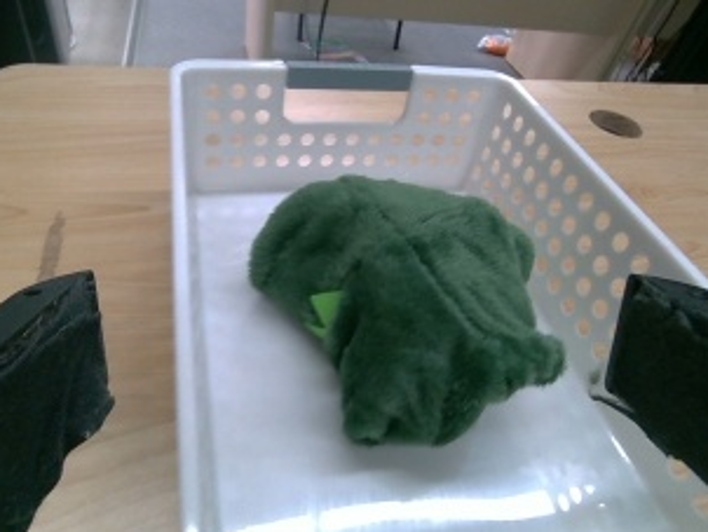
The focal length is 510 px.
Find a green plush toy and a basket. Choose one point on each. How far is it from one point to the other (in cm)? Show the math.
Green plush toy: pixel (395, 261), depth ≈ 20.9 cm
Basket: pixel (310, 500), depth ≈ 20.8 cm
Gap in the image plane ≈ 10.4 cm
Depth gap = 20.9 - 20.8 = 0.1 cm
Total distance = √(gap in the image plane² + depth gap²) = √(10.4² + 0.1²) = 10.4 cm
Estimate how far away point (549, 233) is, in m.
0.29
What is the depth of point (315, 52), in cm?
195.1
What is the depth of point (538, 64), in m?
2.03
